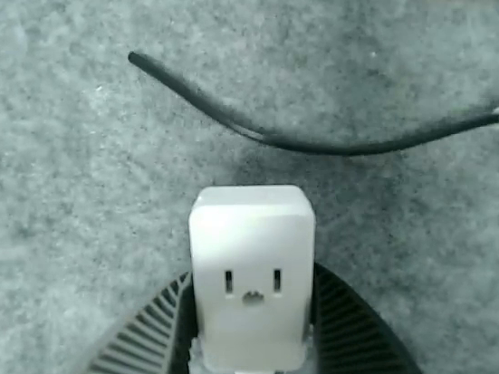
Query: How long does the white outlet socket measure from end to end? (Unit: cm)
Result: 5.3 cm
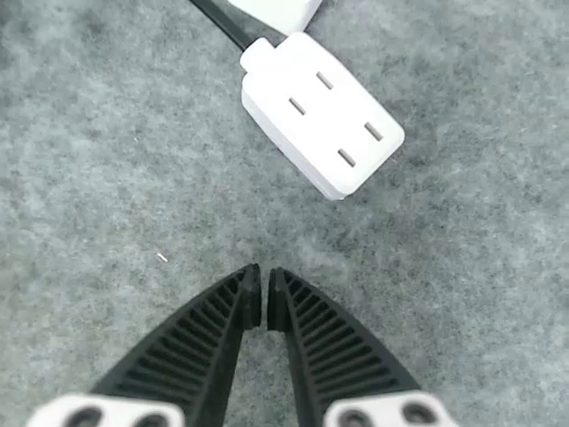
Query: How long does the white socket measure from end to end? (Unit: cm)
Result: 5.8 cm
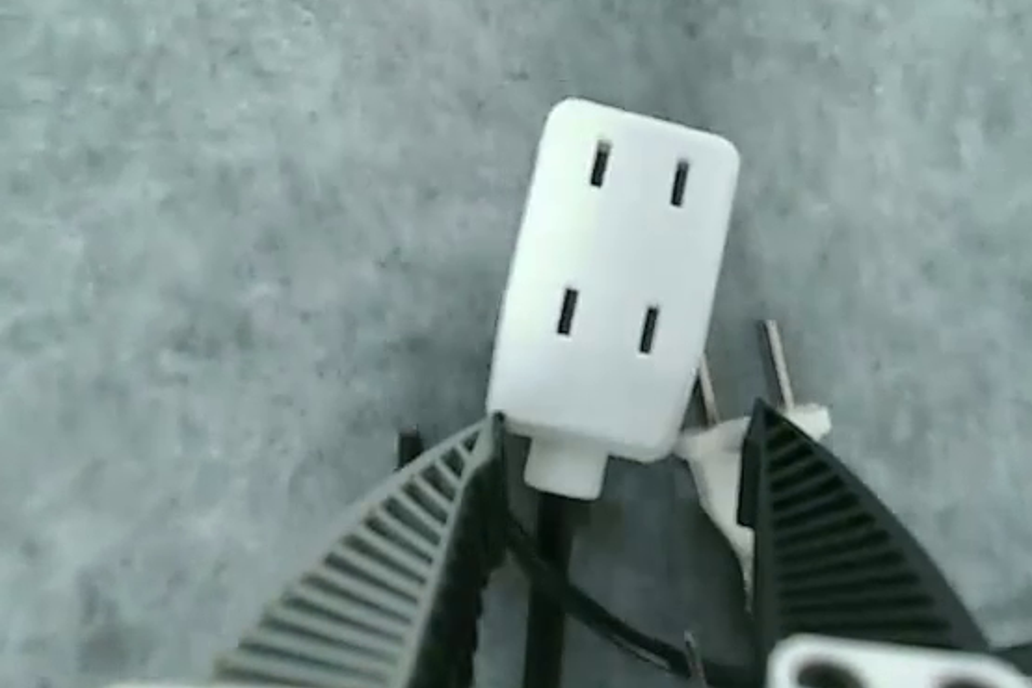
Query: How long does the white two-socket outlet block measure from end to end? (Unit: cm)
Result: 5.9 cm
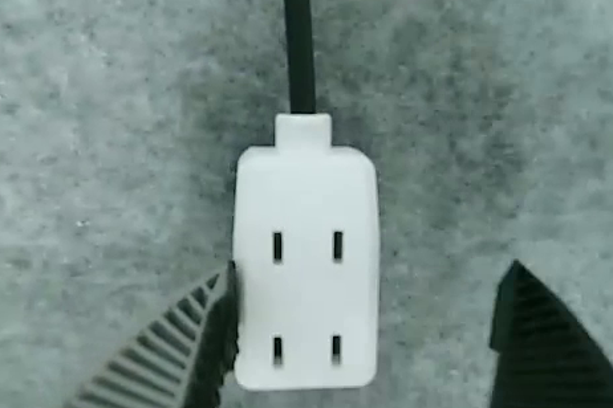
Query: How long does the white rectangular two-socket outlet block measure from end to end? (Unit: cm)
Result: 5.6 cm
